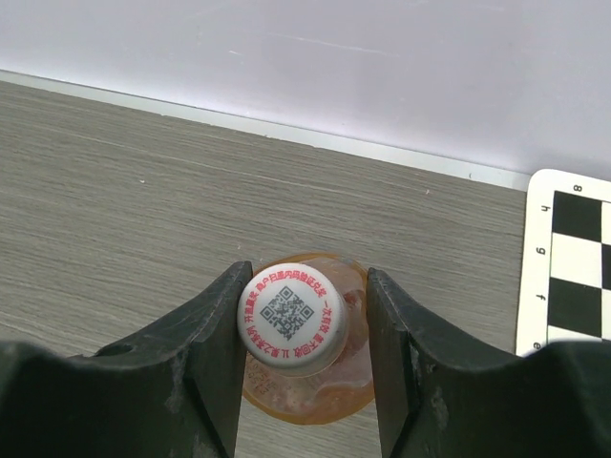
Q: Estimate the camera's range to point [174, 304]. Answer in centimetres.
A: 31.3
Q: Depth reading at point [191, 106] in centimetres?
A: 39.6
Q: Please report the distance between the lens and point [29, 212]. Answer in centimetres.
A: 35.6
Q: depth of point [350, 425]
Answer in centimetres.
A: 27.1
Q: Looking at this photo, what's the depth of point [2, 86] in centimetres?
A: 42.1
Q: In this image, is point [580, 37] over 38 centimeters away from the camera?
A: nope
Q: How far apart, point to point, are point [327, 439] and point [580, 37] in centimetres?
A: 29.3
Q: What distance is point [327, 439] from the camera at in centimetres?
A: 26.8
